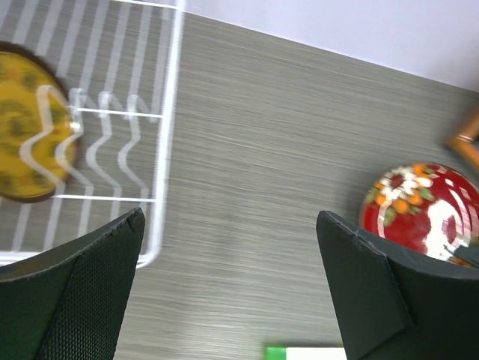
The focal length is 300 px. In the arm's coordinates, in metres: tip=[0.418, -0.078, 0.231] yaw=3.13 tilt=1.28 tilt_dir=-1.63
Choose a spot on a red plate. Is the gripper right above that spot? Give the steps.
Red plate: at (421, 206)
Where the gripper would land: (203, 266)
Error right in the image ≈ 0.262 m
Error up in the image ≈ 0.070 m
Image right, in the arm's axes = (cos(yaw), sin(yaw)) = (cos(3.13), sin(3.13)) = (-1.000, 0.012)
Image up, in the arm's axes = (-sin(yaw), cos(yaw)) = (-0.012, -1.000)
Move = error right · image right + error up · image up = 0.262 · (-1.000, 0.012) + 0.070 · (-0.012, -1.000) = (-0.263, -0.067) m
New position = tip + move = (0.418, -0.078) + (-0.263, -0.067) = (0.155, -0.145) m
Distance to move = √((-0.263)² + (-0.067)²) = 0.271 m
Lined up (within 0.02 m)? 0.271 ≥ 0.02, so no
